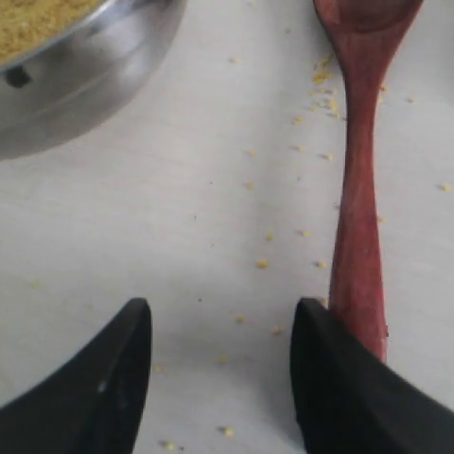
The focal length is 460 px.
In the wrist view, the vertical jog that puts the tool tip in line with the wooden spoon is 7.3 centimeters up.
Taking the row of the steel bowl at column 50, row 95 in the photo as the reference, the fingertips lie below it.
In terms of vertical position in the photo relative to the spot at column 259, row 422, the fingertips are further up.
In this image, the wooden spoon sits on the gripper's right.
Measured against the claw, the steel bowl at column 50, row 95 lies left.
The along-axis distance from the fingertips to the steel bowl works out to 1.0 centimeters.
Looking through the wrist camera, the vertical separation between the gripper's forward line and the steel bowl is 5.8 centimeters up.
